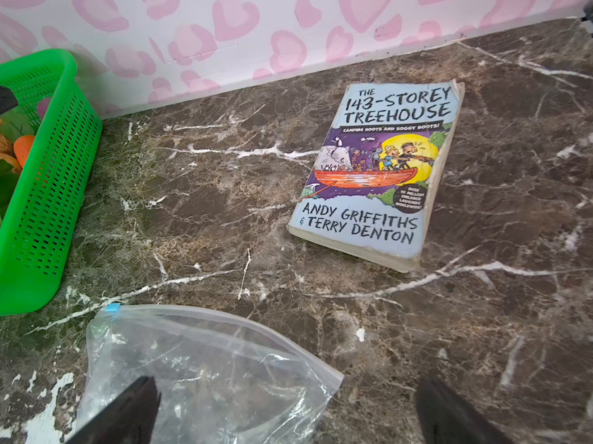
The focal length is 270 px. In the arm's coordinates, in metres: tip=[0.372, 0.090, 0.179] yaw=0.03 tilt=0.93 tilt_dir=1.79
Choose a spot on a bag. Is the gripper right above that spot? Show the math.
Bag: pixel (248, 390)
Going straight down, the gripper lands at: (325, 380)
Offset right in the image ≈ -0.075 m
Offset up in the image ≈ -0.009 m
Image right, in the arm's axes = (cos(yaw), sin(yaw)) = (cos(0.03), sin(0.03)) = (1.000, 0.030)
Image up, in the arm's axes = (-sin(yaw), cos(yaw)) = (-0.030, 1.000)
Move = offset right × image right + offset up × image up = -0.075 × (1.000, 0.030) + (-0.009) × (-0.030, 1.000) = (-0.075, -0.011) m
Goal = tip + move = (0.372, 0.090) + (-0.075, -0.011) = (0.297, 0.079) m
Distance to move = √((-0.075)² + (-0.011)²) = 0.076 m
Lined up (within 0.02 m)? 0.076 ≥ 0.02, so no
